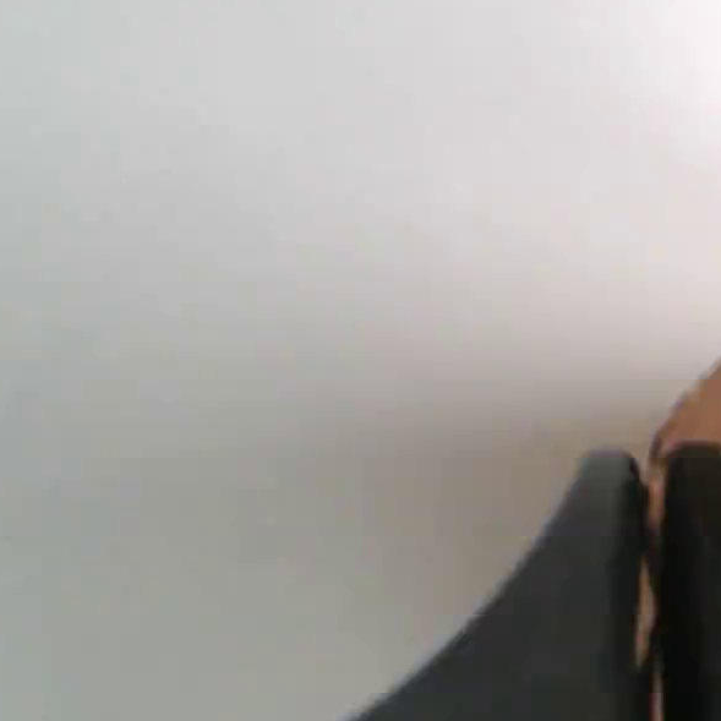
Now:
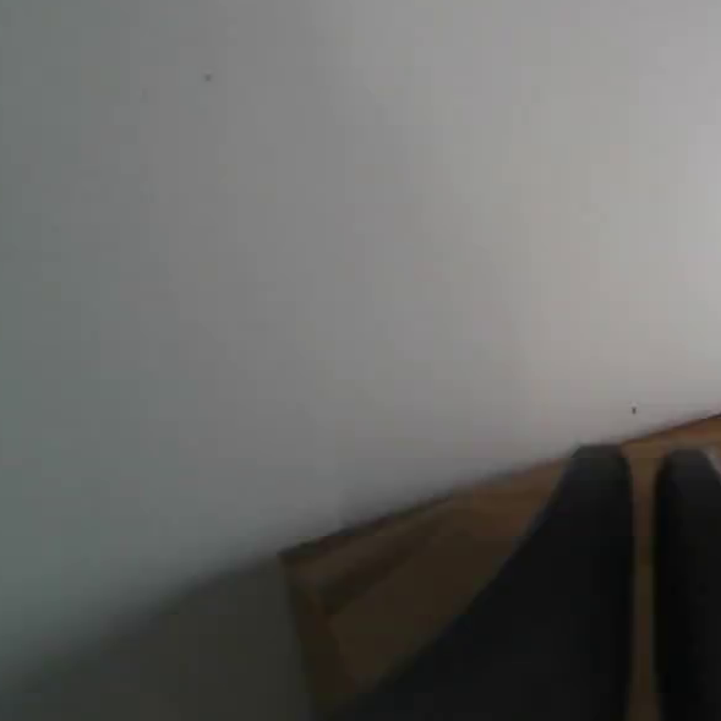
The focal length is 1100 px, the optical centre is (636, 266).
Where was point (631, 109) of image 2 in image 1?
out of view
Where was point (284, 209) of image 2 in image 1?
out of view
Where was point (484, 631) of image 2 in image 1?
on the gripper
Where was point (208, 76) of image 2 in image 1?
out of view
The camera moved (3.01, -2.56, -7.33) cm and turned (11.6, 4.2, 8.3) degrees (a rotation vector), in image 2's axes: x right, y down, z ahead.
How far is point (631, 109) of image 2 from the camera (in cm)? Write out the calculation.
Same point in image 1: out of view, so can't triangulate
Estimated depth ≈ 43.2 cm
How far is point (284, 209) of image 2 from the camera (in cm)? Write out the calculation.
Same point in image 1: out of view, so can't triangulate
Estimated depth ≈ 37.4 cm
